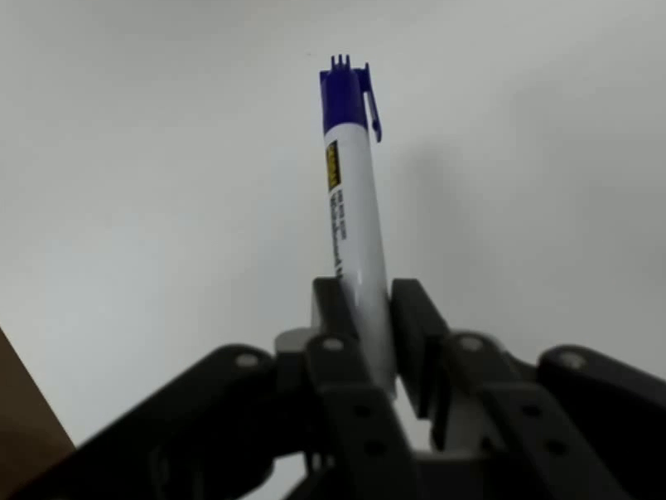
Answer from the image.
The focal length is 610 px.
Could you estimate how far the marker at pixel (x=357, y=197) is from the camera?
The depth is 18.4 centimeters.

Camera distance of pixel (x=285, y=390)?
It's roughly 12.1 centimeters from the lens.

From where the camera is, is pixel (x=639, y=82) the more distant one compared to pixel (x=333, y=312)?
Yes.

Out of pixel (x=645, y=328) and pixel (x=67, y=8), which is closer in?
Pixel (x=645, y=328), it seems.

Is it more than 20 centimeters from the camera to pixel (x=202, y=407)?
No.

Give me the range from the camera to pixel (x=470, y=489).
Around 9.3 centimeters.

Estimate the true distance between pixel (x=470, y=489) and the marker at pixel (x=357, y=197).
Roughly 10.5 centimeters.

